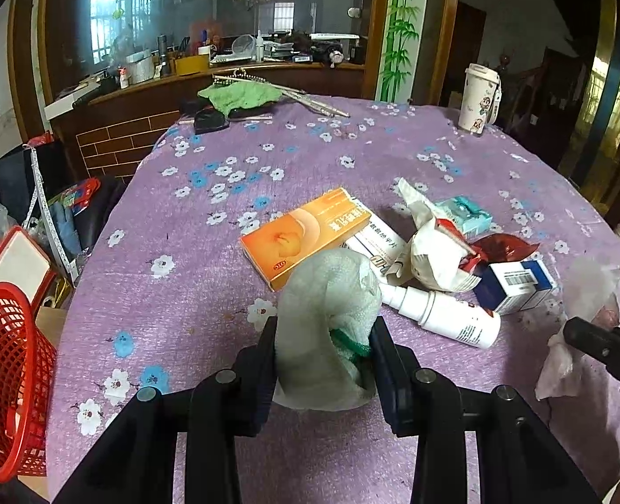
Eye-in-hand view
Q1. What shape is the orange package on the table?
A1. It is a flat rectangular box.

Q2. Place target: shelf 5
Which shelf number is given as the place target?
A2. Shelf 5

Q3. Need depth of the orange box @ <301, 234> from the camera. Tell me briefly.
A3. 21.5 centimetres or so.

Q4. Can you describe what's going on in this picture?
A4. A black gripper holds a pale, bundled sock-like item above a table covered with a purple floral cloth, where boxes, a white bottle and crumpled wrappers are scattered.

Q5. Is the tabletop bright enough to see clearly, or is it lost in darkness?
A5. Bright enough to see clearly

